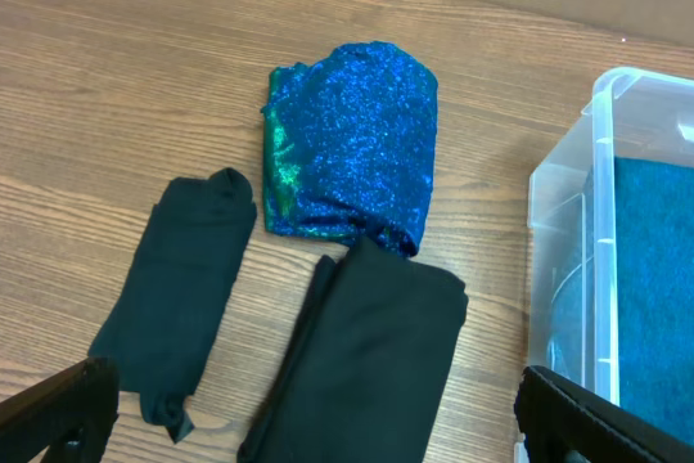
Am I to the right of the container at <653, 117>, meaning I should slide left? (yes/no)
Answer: no
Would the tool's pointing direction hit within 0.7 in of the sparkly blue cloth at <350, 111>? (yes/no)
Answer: no
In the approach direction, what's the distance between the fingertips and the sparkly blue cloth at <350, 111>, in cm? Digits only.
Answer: 31.6
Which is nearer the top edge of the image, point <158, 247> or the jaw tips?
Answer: point <158, 247>
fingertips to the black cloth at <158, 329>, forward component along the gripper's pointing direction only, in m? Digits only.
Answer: 0.209
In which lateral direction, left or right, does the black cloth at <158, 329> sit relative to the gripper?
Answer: left
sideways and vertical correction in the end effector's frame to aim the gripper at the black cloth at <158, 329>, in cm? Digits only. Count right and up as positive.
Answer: [-13.3, -15.7]
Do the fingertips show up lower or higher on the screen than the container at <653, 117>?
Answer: lower
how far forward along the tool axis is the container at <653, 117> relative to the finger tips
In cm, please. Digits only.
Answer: 28.8
